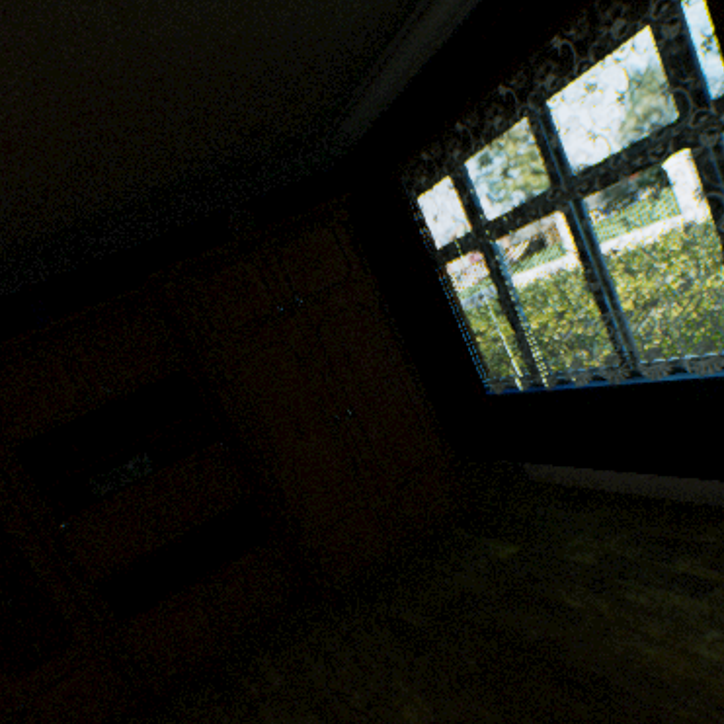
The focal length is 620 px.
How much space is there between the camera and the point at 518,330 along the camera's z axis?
4.57 meters

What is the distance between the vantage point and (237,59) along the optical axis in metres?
3.35

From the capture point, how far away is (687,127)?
294cm

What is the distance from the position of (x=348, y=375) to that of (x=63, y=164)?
2.14m

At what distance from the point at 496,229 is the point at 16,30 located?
2.91m

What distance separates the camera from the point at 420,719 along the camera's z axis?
275 cm

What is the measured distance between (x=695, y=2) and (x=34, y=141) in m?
69.3

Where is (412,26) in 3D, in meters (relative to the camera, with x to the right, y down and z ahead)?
(0.30, -1.90, 3.92)

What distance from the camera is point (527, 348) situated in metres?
4.58

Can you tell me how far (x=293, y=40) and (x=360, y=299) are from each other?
1.69 m

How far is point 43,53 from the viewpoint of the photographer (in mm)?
2541

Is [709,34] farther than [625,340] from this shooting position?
Yes

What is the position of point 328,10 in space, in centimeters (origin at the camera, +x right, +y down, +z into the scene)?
(-16, -169, 333)

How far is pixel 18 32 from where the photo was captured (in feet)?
7.73

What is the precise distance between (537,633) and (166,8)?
3.22 meters

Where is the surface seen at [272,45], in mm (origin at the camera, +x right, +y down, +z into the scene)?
(-450, -1557, 3399)

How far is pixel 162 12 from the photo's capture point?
8.75ft

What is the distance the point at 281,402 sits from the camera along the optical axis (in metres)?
4.31

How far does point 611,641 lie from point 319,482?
222cm
